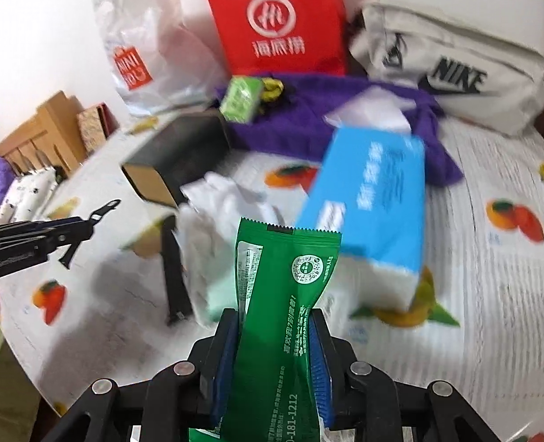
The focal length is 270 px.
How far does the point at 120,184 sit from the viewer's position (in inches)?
14.83

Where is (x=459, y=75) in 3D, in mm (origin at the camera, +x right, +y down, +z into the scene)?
(284, -232, 302)

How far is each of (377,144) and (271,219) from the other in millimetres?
121

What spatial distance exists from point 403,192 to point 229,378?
6.51 inches

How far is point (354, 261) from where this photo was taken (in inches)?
6.21

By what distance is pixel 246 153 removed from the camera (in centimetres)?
35.4

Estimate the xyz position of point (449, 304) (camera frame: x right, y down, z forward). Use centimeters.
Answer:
(13.8, 6.2, 17.2)

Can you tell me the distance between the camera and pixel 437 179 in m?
0.253

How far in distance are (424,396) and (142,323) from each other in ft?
0.725

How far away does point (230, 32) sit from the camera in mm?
431

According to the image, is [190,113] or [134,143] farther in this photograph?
[134,143]

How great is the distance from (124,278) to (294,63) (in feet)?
1.469

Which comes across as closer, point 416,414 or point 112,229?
point 416,414

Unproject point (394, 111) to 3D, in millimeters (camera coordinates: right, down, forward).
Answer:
(155, -143, 306)

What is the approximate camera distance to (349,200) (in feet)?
0.598

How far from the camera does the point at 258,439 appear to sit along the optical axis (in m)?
0.076

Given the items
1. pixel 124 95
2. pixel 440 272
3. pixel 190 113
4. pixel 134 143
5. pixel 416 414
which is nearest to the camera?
pixel 416 414

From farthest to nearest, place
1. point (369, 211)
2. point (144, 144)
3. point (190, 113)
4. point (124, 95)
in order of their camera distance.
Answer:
point (124, 95) → point (190, 113) → point (144, 144) → point (369, 211)

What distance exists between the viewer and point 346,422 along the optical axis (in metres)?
0.057

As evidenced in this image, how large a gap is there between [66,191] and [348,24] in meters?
0.617

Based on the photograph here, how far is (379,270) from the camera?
0.153 m

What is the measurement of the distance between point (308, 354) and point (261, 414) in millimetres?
32

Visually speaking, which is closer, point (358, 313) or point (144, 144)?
point (358, 313)
